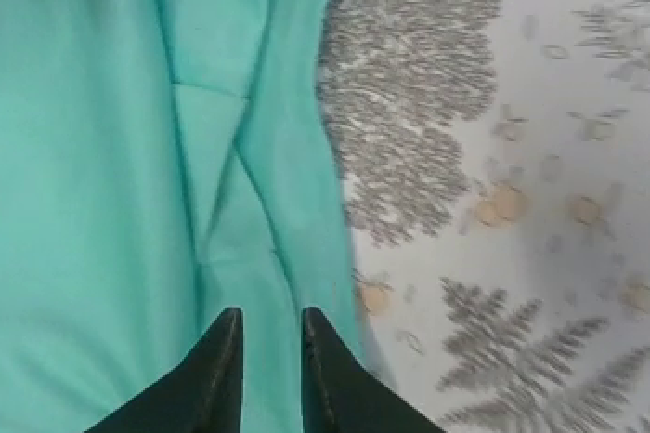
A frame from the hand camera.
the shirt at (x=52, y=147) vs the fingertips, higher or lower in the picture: Higher.
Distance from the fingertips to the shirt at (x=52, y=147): 7.0 inches.
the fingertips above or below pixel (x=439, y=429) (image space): Above.
